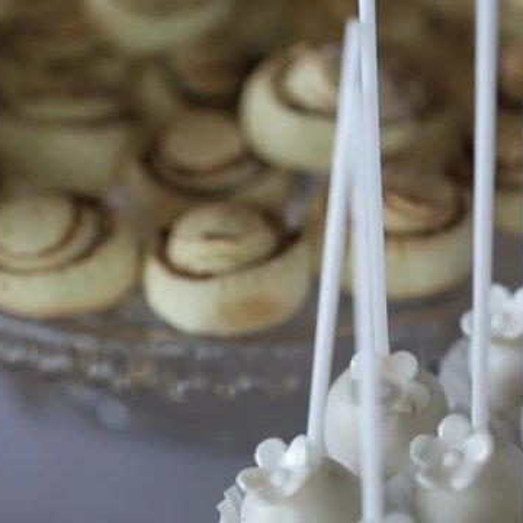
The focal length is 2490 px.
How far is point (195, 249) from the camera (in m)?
0.890
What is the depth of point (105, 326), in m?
0.893
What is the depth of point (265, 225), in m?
0.902
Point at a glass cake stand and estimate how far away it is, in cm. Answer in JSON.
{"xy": [214, 369], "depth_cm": 87.6}
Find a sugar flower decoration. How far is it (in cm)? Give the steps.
Position in the image: (281, 468)
Edges: (241, 488), (315, 448)
Size in the image = √((315 - 241)² + (488 - 448)²) = 84 px
Physical size ≈ 2.3 cm
Distance from the camera = focal length × physical size / size in the image = 2490 × 2.3 / 84 = 68.2 cm
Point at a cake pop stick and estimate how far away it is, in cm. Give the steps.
Position in the image: (333, 243)
Edges: (315, 443), (353, 25)
Size in the image = √((353 - 315)² + (443 - 25)²) = 420 px
Physical size ≈ 10.6 cm
Distance from the camera = focal length × physical size / size in the image = 2490 × 10.6 / 420 = 62.8 cm
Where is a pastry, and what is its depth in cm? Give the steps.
Position in the image: (201, 169)
Edges: (122, 166), (289, 173)
Size in the image = √((289 - 122)² + (173 - 166)²) = 167 px
Physical size ≈ 6.5 cm
Distance from the camera = focal length × physical size / size in the image = 2490 × 6.5 / 167 = 96.9 cm
